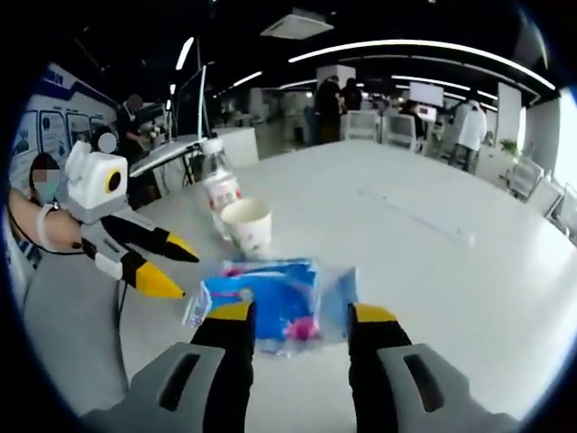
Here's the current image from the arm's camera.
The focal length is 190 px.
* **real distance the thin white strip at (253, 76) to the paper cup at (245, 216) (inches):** 206.5
